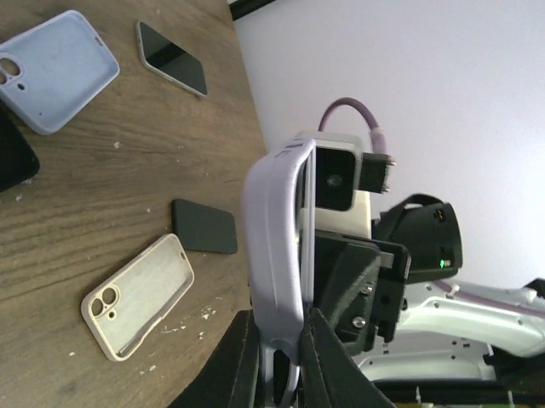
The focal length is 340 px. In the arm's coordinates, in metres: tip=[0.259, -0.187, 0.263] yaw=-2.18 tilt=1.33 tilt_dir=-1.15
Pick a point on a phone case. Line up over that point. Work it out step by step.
Phone case: at (122, 310)
Going straight down, the gripper lands: left of the image
Error right in the image: about 0.151 m
Error up in the image: about 0.068 m
Image right, in the arm's axes = (cos(yaw), sin(yaw)) = (cos(-2.18), sin(-2.18)) = (-0.572, -0.820)
Image up, in the arm's axes = (-sin(yaw), cos(yaw)) = (0.820, -0.572)
Move = error right * image right + error up * image up = 0.151 * (-0.572, -0.820) + 0.068 * (0.820, -0.572) = (-0.031, -0.163) m
Target = tip + move = (0.259, -0.187) + (-0.031, -0.163) = (0.228, -0.350) m
Distance to move = sqrt((-0.031)^2 + (-0.163)^2) = 0.166 m
Lined up to begin with (within 0.02 m)? 0.166 >= 0.02, so no
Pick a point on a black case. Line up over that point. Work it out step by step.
Black case: at (20, 165)
Going straight down, the gripper lands: left of the image
Error right in the image: about 0.012 m
Error up in the image: about 0.159 m
Image right, in the arm's axes = (cos(yaw), sin(yaw)) = (cos(-2.18), sin(-2.18)) = (-0.572, -0.820)
Image up, in the arm's axes = (-sin(yaw), cos(yaw)) = (0.820, -0.572)
Move = error right * image right + error up * image up = 0.012 * (-0.572, -0.820) + 0.159 * (0.820, -0.572) = (0.124, -0.101) m
Target = tip + move = (0.259, -0.187) + (0.124, -0.101) = (0.383, -0.288) m
Distance to move = sqrt(0.124^2 + (-0.101)^2) = 0.160 m
Lined up to begin with (within 0.02 m)? 0.160 >= 0.02, so no
